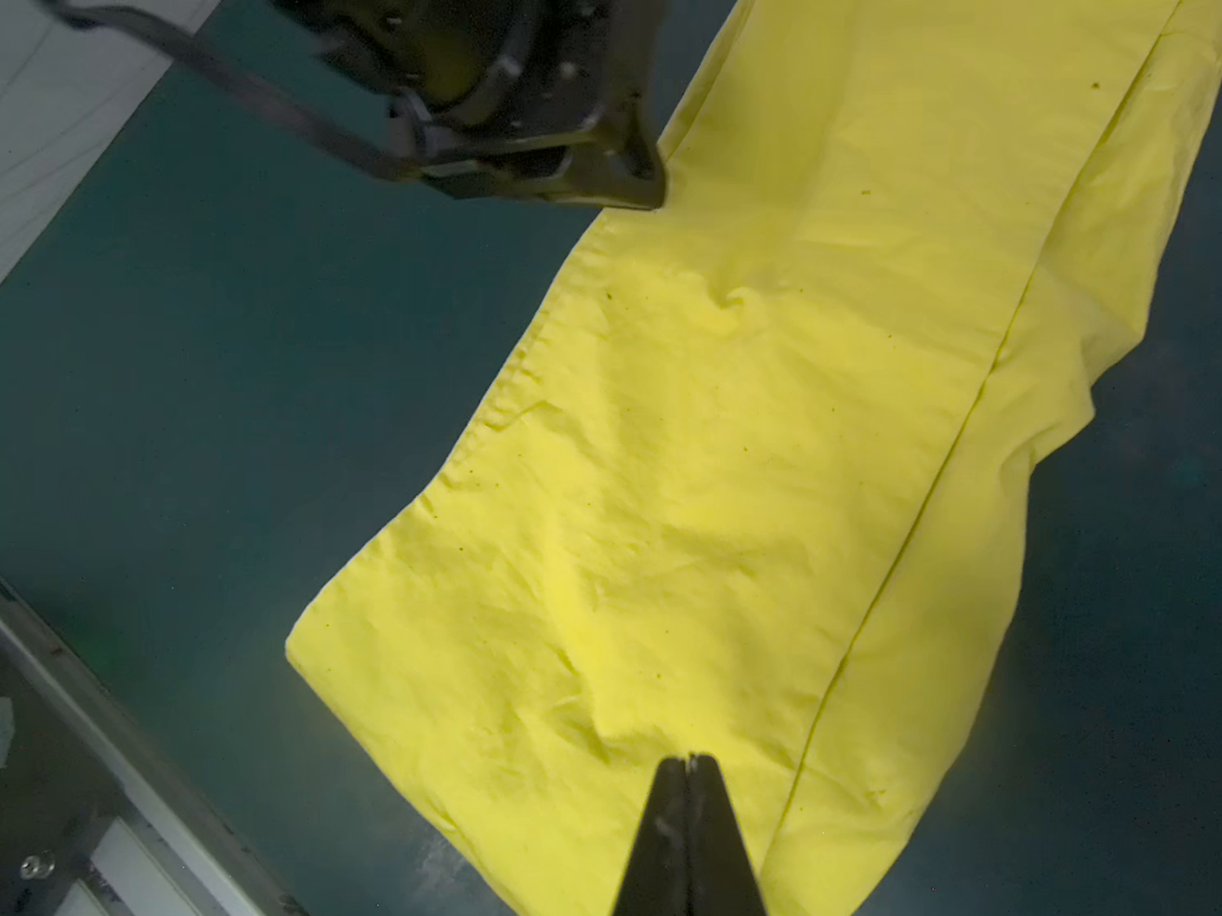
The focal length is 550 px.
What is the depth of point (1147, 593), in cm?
21.8
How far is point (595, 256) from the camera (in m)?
0.264
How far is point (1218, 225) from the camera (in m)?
0.249
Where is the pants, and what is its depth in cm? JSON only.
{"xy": [726, 475], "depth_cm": 22.2}
